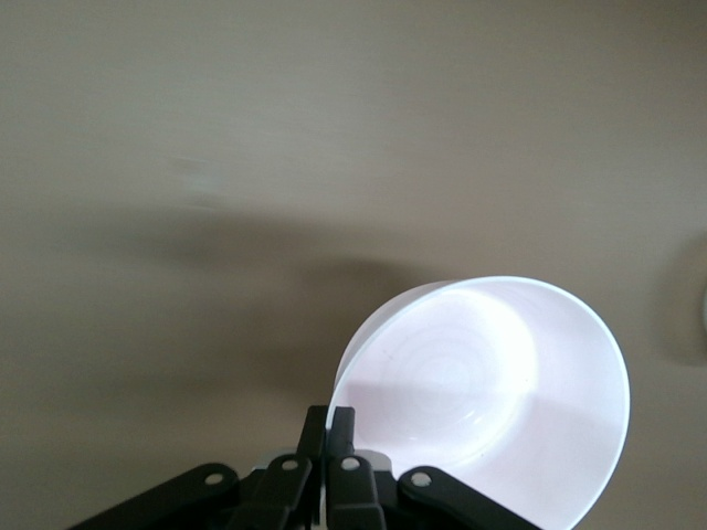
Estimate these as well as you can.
Input: Depth estimate for the point at column 340, row 89, please.
1: 260 mm
2: 492 mm
Output: 1
Input: From the viewpoint of this shot, is the point at column 344, row 252 under 400 mm away?
1: No
2: Yes
Output: 2
Input: Estimate the camera's range to the point at column 146, row 98.
1: 242 mm
2: 77 mm
3: 137 mm
Output: 1
Input: Which is the far one, the point at column 566, row 279 or the point at column 375, row 184?
1: the point at column 375, row 184
2: the point at column 566, row 279
Output: 2
Input: If I'm looking through this camera, how far away is the point at column 320, row 320?
1: 485 mm
2: 290 mm
3: 173 mm
4: 103 mm
Output: 2
Input: Depth estimate for the point at column 684, row 146, please.
1: 1242 mm
2: 313 mm
3: 2474 mm
4: 624 mm
Output: 2
